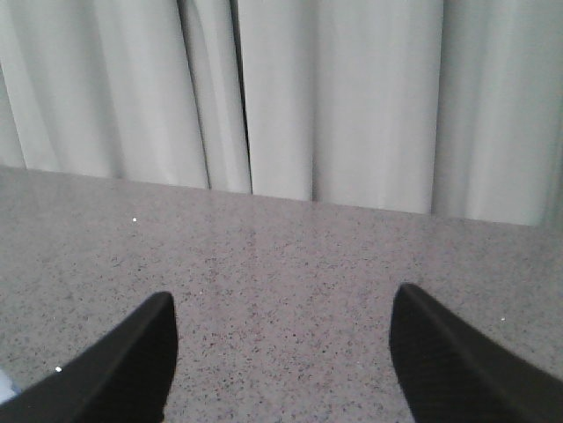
Can you tell me which is farther away, point 193,262 or point 119,83?
Point 119,83
I'd like to know the distance between point 65,330 and point 427,192. A rough figure will do.
Approximately 18 inches
Is point 338,374 or point 26,130 the nearer one?
Point 338,374
point 65,330 or point 356,74 nearer to camera
Point 65,330
what depth is point 427,192 at
A rough figure will do.
Approximately 23 inches
